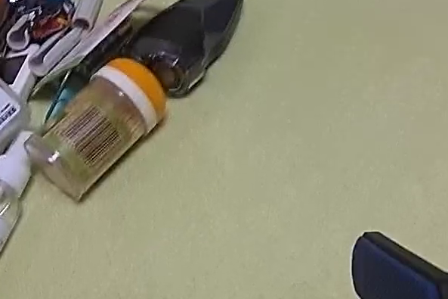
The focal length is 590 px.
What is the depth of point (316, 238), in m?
0.290
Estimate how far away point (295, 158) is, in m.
0.330
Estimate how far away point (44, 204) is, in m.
0.331
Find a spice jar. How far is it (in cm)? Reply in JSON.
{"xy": [106, 130], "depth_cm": 31.8}
